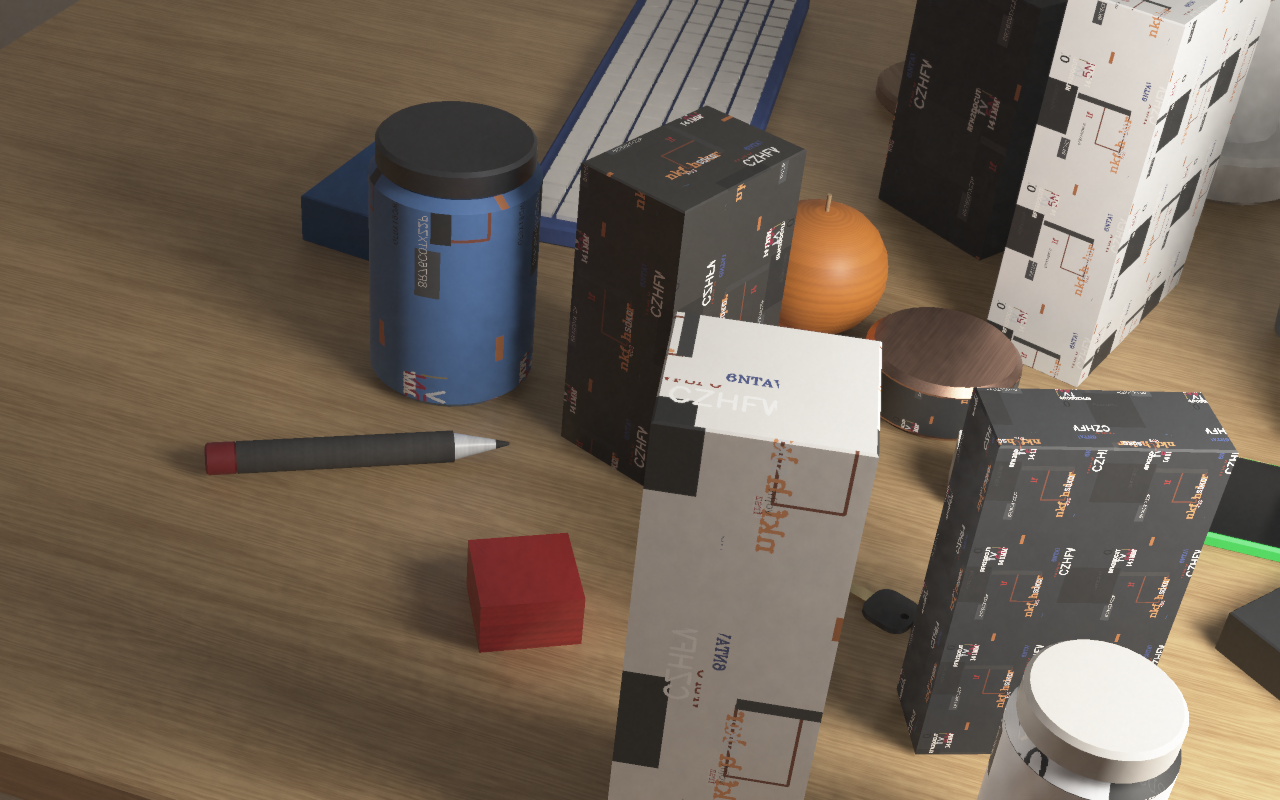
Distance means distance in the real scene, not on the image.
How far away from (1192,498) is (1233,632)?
0.525ft

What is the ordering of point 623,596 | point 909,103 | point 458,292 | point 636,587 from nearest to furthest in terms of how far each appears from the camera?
point 636,587, point 623,596, point 458,292, point 909,103

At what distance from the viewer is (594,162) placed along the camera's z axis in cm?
74.9

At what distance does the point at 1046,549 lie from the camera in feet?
2.04

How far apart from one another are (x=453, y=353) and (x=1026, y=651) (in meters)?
0.33

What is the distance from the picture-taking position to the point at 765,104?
115.1 cm

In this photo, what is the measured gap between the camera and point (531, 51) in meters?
1.22

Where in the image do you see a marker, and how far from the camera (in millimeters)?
[342,452], 797 millimeters

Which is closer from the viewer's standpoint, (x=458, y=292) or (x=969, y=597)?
(x=969, y=597)

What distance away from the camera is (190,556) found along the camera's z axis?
0.75m

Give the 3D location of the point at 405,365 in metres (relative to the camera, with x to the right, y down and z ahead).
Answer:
(-0.120, -0.018, 0.839)

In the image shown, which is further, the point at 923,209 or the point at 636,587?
the point at 923,209

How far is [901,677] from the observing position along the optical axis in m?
0.71

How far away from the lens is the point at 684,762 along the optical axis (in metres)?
0.59

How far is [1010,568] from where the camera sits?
2.057 feet

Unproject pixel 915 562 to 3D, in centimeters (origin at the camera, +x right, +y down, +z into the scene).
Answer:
(13.3, 7.8, 78.7)

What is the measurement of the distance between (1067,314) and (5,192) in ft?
2.07

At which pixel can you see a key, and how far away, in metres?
(886,608), 0.754 metres

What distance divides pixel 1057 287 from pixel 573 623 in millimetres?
356
